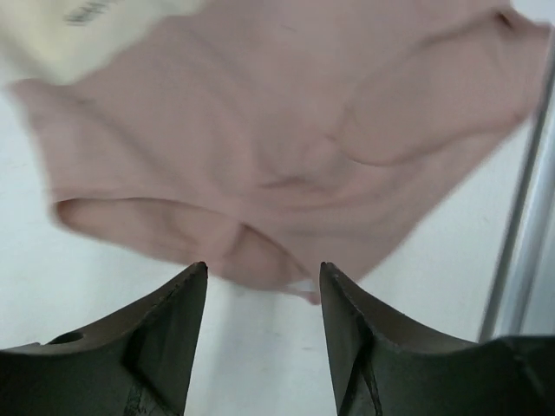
From the end effector fingertips to the cloth at (x=261, y=139) it is 9.9 cm.
